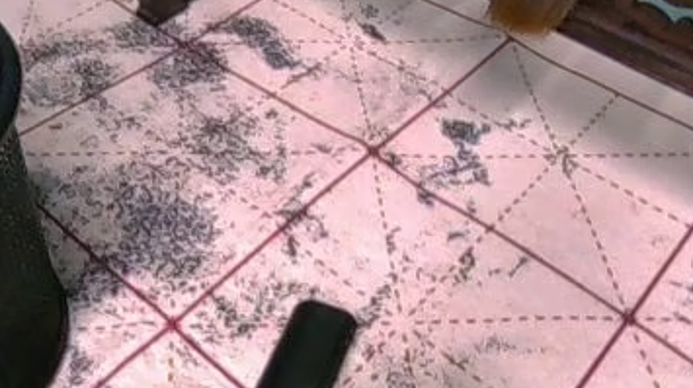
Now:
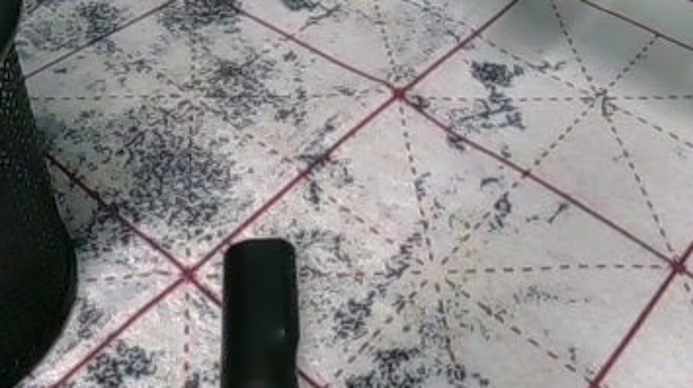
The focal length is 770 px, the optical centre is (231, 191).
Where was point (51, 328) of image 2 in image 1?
[44, 375]
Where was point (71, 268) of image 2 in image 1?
[63, 317]
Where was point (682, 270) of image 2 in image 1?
[632, 321]
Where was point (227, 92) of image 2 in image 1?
[212, 149]
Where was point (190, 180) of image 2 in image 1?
[175, 234]
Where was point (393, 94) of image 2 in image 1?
[367, 151]
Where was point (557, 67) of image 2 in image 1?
[522, 125]
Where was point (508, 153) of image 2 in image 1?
[473, 208]
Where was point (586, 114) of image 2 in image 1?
[548, 170]
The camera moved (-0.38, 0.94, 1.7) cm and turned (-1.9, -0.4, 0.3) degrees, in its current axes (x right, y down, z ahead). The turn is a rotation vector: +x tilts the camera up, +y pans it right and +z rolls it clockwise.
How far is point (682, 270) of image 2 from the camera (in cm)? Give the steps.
In image 1: (632, 321)
Lens distortion: small
With the camera's turn undone = (632, 321) rotated by (1.9, 0.4, -0.3) degrees = (637, 293)
Shift in x = 637 - 682 = -45 px
Pixels from centre = 637 - 231 = 406 px
Depth = (focal length × move right - pixels from centre × move ahead) / shift = (770 × (-0.38) - 406 × 1.7) / (-45) = (-292.6 - 690.2) / (-45) = -982.8 / (-45) = 21.8 cm
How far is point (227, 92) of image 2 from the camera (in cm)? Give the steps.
In image 1: (212, 149)
Lens distortion: small
With the camera's turn undone = (212, 149) rotated by (1.9, 0.4, -0.3) degrees = (217, 123)
Shift in y = 123 - 92 = 31 px
Pixels from centre = 123 - 191 = -68 px
Depth = (focal length × move down - pixels from centre × move ahead) / shift = (770 × 0.94 - (-68) × 1.7) / 31 = (723.8 - (-115.6)) / 31 = 839.4 / 31 = 27.1 cm
